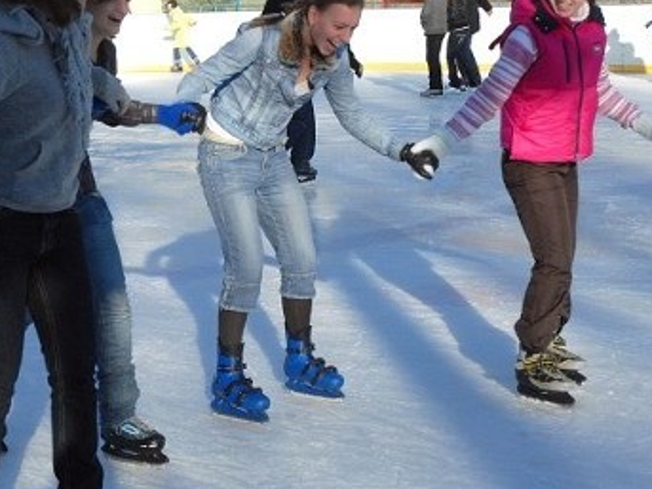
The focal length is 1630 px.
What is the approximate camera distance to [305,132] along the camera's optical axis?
9887mm

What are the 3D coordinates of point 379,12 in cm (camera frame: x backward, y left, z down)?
(-2185, -71, -310)

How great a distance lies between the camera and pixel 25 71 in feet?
10.6

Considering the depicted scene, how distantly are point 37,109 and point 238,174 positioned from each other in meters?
1.43

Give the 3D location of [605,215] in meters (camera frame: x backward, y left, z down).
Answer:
(-8.80, -1.49, -0.15)

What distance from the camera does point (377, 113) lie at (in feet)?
49.6

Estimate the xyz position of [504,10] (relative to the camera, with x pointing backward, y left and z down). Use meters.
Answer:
(-21.48, -2.34, -3.06)

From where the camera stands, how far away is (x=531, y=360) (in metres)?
5.04

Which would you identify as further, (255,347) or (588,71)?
(255,347)

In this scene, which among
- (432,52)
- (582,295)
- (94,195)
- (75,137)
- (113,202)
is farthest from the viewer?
(432,52)

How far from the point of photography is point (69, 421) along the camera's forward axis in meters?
3.47

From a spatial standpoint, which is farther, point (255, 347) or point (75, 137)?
point (255, 347)

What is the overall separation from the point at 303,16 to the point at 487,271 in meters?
2.90

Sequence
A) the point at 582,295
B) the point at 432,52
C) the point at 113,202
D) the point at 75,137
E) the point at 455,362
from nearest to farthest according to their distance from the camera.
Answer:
the point at 75,137 → the point at 455,362 → the point at 582,295 → the point at 113,202 → the point at 432,52

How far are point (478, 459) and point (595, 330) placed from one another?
68.6 inches

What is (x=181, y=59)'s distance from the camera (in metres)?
22.5

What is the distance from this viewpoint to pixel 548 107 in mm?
4862

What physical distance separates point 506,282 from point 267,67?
2605 millimetres

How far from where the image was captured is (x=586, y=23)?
193 inches

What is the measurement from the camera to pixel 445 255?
7.61 meters

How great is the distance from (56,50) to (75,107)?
0.13 meters

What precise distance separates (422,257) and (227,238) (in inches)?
116

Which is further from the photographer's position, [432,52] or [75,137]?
[432,52]
